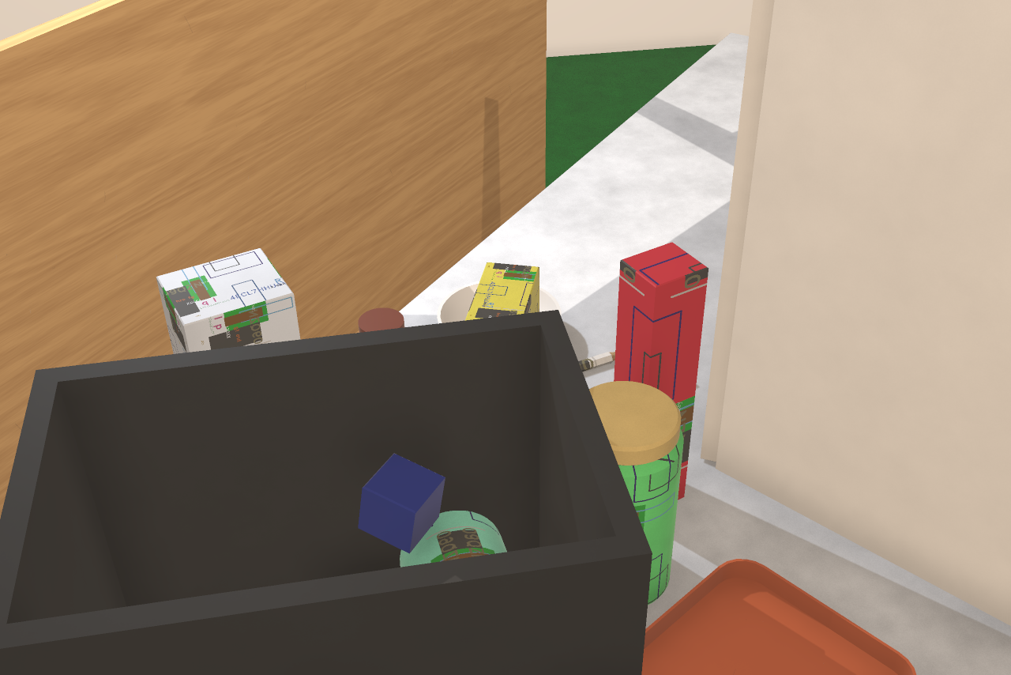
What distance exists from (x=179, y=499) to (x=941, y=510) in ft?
1.61

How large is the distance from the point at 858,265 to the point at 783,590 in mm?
227

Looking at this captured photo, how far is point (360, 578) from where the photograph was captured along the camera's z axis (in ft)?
1.71

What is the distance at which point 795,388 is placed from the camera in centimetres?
80.6

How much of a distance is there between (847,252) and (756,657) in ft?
0.87

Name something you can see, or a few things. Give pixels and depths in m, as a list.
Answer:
- cube [400, 503]: 0.656 m

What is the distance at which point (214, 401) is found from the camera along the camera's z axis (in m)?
0.67

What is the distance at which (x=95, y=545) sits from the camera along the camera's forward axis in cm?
68.5

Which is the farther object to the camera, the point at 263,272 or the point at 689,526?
the point at 689,526

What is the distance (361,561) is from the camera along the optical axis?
30.11 inches

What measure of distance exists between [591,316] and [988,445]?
0.42m

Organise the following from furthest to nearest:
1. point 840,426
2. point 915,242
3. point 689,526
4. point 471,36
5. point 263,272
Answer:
point 471,36 → point 689,526 → point 840,426 → point 263,272 → point 915,242

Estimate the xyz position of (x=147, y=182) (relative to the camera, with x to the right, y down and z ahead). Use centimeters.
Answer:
(-36.2, -15.6, 117.1)

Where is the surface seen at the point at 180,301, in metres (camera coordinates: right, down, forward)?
(-0.200, -0.022, 0.714)

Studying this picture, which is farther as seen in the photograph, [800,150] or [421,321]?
[421,321]

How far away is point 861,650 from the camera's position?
0.75 metres

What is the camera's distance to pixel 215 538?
28.73 inches

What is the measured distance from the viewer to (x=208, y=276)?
737 mm
